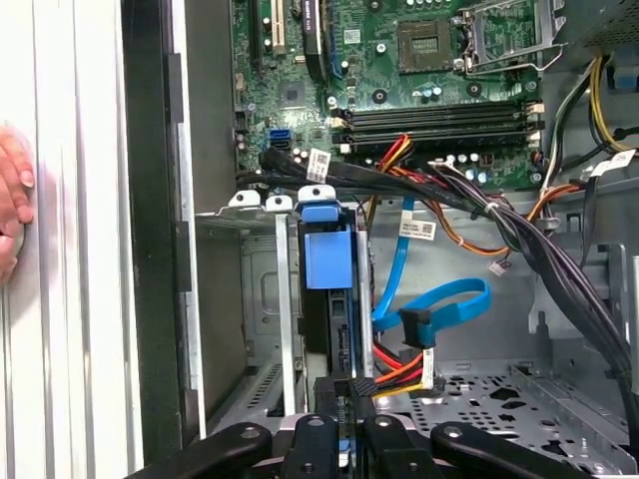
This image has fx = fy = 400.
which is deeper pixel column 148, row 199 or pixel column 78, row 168 Pixel column 78, row 168
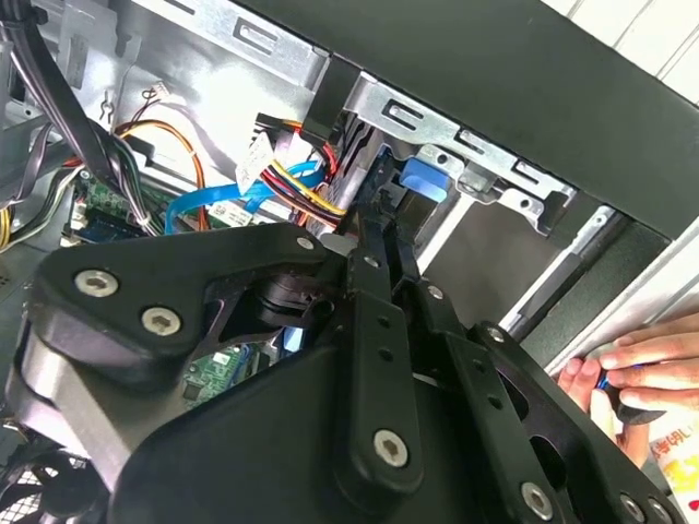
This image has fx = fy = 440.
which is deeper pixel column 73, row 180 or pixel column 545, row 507 Pixel column 73, row 180
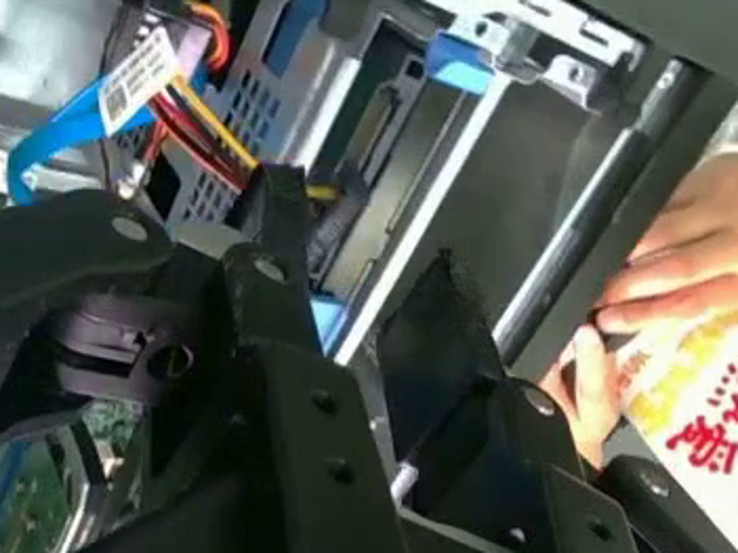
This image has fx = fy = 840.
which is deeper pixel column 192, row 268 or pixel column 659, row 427 Pixel column 659, row 427
